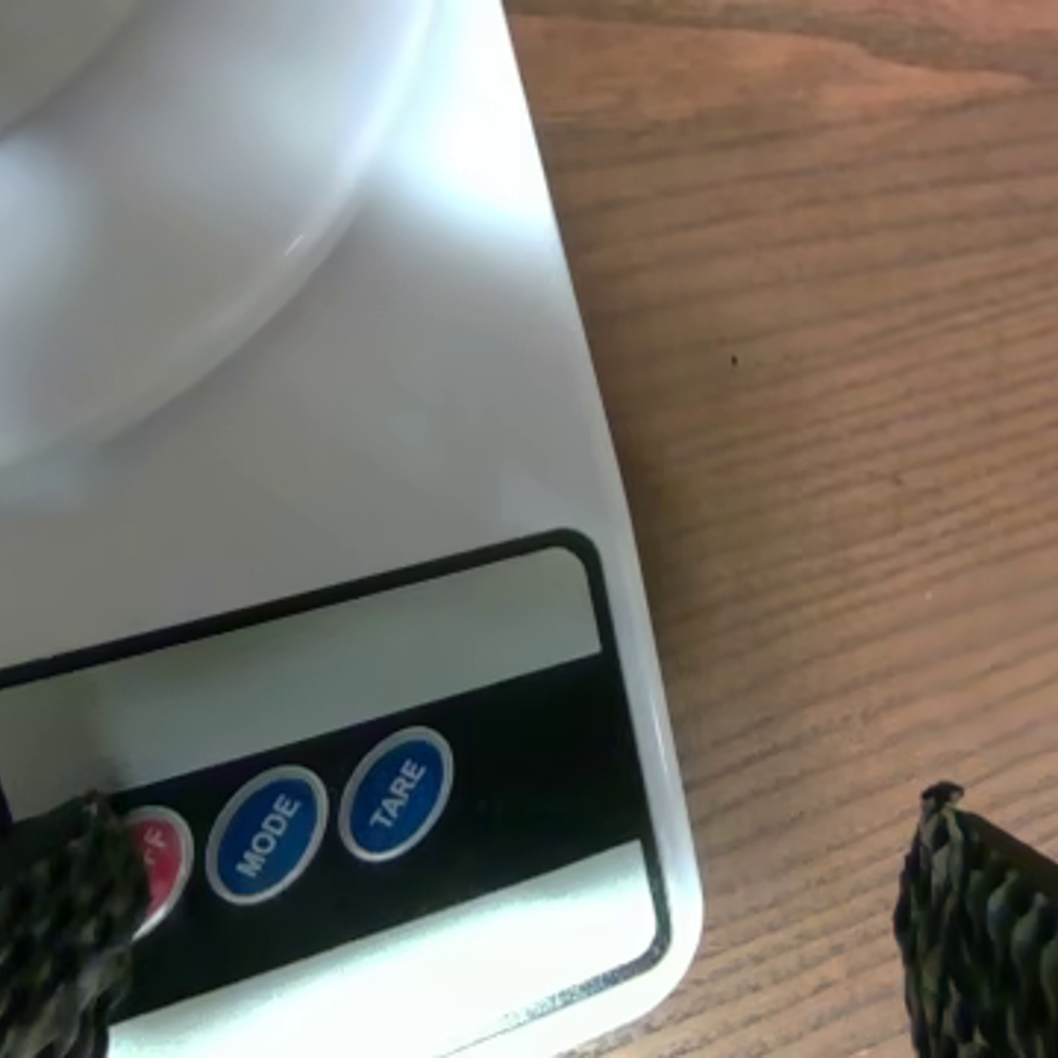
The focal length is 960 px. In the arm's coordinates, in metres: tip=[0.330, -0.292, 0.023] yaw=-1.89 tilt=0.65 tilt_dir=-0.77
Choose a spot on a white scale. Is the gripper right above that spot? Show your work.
White scale: pixel (551, 947)
Where the gripper would land: (482, 840)
Gap right in the image ≈ 0.009 m
Gap up in the image ≈ -0.014 m
Image right, in the arm's axes = (cos(yaw), sin(yaw)) = (cos(-1.89), sin(-1.89)) = (-0.314, -0.949)
Image up, in the arm's axes = (-sin(yaw), cos(yaw)) = (0.949, -0.314)
Move = gap right × image right + gap up × image up = 0.009 × (-0.314, -0.949) + (-0.014) × (0.949, -0.314) = (-0.016, -0.004) m
New position = tip + move = (0.330, -0.292) + (-0.016, -0.004) = (0.314, -0.296) m
Length of the move = √((-0.016)² + (-0.004)²) = 0.016 m
Lined up (within 0.02 m)? 0.016 < 0.02, so yes
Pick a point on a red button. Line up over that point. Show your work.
Red button: pixel (157, 853)
Where the gripper would land: (482, 840)
Gap right in the image ≈ -0.035 m
Gap up in the image ≈ 0.000 m
Image right, in the arm's axes = (cos(yaw), sin(yaw)) = (cos(-1.89), sin(-1.89)) = (-0.314, -0.949)
Image up, in the arm's axes = (-sin(yaw), cos(yaw)) = (0.949, -0.314)
Move = gap right × image right + gap up × image up = -0.035 × (-0.314, -0.949) + 0.000 × (0.949, -0.314) = (0.011, 0.033) m
New position = tip + move = (0.330, -0.292) + (0.011, 0.033) = (0.341, -0.259) m
Length of the move = √(0.011² + 0.033²) = 0.035 m
Lined up before moving (within 0.02 m)? 0.035 ≥ 0.02, so no
